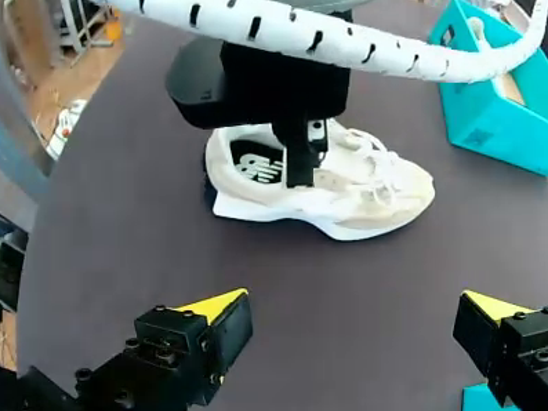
Which one is less deep in the scene, the spot at x=331, y=146 or the spot at x=436, y=144? Answer in a sentence.
Answer: Comparing the spot at x=331, y=146 with the spot at x=436, y=144, the nearer to the camera is the spot at x=331, y=146.
Which one is less deep in the scene, the spot at x=464, y=48 or the spot at x=307, y=173? Answer in a sentence.
Answer: Comparing the spot at x=464, y=48 with the spot at x=307, y=173, the nearer to the camera is the spot at x=307, y=173.
Which one is less deep in the scene, the spot at x=246, y=138 or the spot at x=519, y=21? Answer in a sentence.
Answer: Comparing the spot at x=246, y=138 with the spot at x=519, y=21, the nearer to the camera is the spot at x=246, y=138.
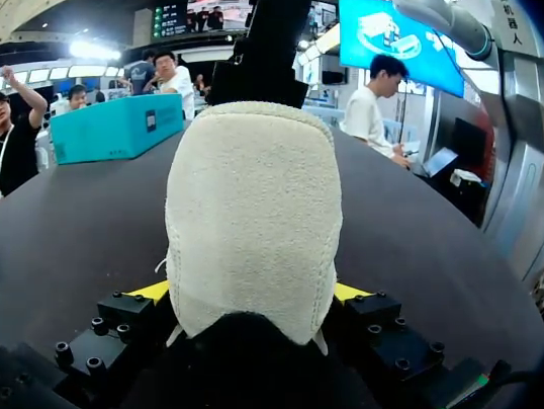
Which one is less deep in the scene, the spot at x=391, y=307 or the spot at x=367, y=288? Answer in a sentence.
Answer: Comparing the spot at x=391, y=307 with the spot at x=367, y=288, the nearer to the camera is the spot at x=391, y=307.
Which one is less deep in the scene, the spot at x=94, y=116 or the spot at x=324, y=181? Answer in a sentence.
Answer: Comparing the spot at x=94, y=116 with the spot at x=324, y=181, the nearer to the camera is the spot at x=324, y=181.
Which one is less deep in the scene, the spot at x=369, y=296 or the spot at x=301, y=270? Answer in a sentence.
Answer: Comparing the spot at x=369, y=296 with the spot at x=301, y=270, the nearer to the camera is the spot at x=301, y=270.
